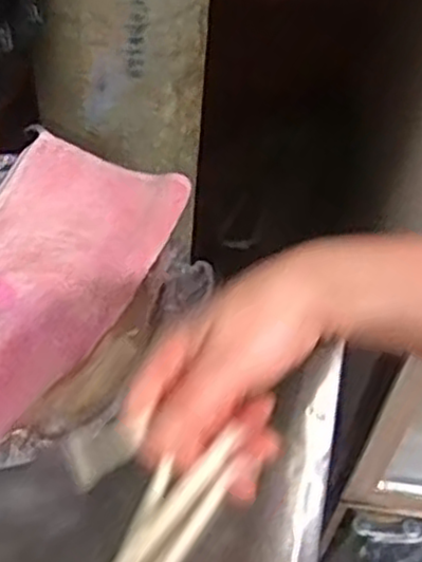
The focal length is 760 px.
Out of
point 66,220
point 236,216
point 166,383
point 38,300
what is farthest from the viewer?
point 236,216

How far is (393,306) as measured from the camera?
1.175 feet

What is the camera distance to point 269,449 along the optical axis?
36.5 cm

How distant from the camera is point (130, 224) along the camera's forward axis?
1.960 ft

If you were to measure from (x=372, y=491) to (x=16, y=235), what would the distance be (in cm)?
63.8

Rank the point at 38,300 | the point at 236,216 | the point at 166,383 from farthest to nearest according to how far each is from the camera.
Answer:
the point at 236,216
the point at 38,300
the point at 166,383

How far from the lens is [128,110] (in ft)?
2.215

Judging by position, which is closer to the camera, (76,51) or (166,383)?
(166,383)

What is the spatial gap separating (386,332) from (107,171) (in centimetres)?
33.5

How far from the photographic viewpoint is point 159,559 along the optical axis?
0.360 metres

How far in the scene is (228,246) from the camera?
1072 millimetres

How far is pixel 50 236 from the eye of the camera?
0.587 m

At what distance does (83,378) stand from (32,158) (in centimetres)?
21.3

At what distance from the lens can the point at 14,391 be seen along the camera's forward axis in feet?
1.601

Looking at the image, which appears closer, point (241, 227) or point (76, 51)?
point (76, 51)

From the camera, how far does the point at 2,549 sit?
50.4 centimetres

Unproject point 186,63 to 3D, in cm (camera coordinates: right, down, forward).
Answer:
(-2.2, -19.7, 67.6)

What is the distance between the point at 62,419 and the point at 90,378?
0.035 m

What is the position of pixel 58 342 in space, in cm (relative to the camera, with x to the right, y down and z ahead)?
(-10.3, 4.1, 51.3)

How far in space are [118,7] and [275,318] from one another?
0.351 metres

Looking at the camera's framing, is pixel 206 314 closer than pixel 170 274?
Yes

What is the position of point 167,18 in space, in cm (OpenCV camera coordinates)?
(-3.6, -22.0, 62.1)

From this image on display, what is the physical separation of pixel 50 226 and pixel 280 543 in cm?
28.4
